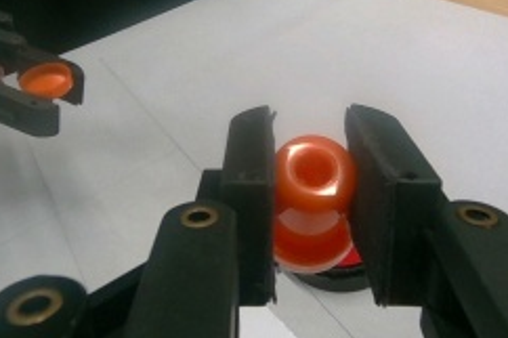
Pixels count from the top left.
For the orange nozzle at [47, 80], the width is 2.7 cm.
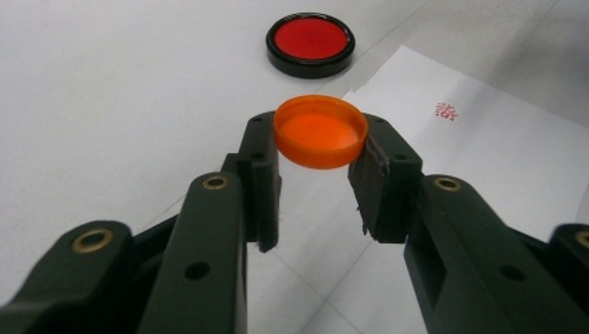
For the orange cap at [320, 124], the width is 2.5 cm.
